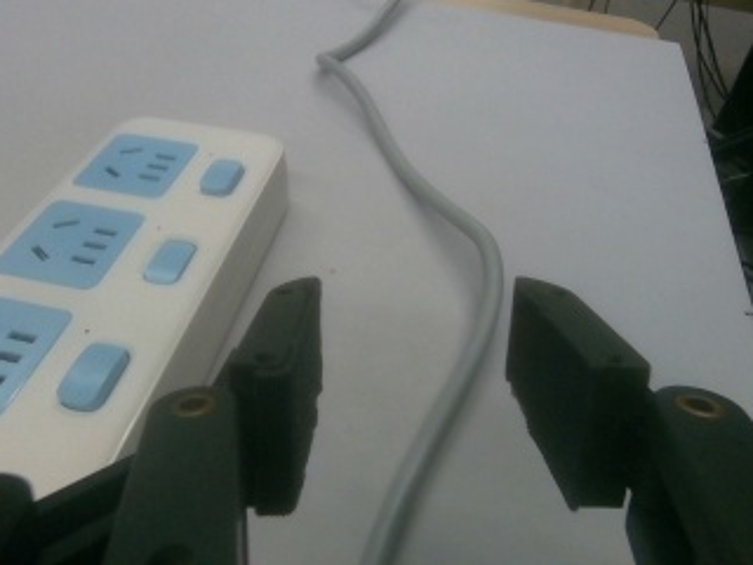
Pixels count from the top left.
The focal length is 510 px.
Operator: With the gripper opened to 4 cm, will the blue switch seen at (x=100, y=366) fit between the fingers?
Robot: yes
